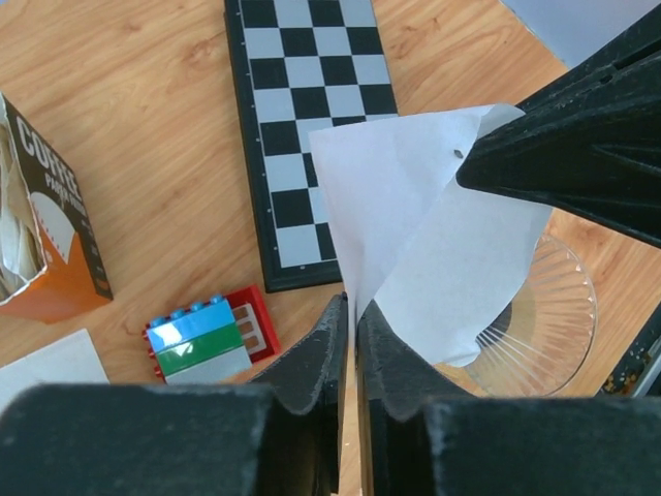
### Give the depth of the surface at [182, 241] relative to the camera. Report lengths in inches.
16.9 inches

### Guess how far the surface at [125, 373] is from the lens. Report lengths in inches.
15.4 inches

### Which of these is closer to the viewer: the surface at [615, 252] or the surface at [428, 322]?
the surface at [428, 322]

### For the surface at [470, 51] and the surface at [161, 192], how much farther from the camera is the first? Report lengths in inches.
4.2 inches

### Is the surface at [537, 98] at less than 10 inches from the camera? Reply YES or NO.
YES

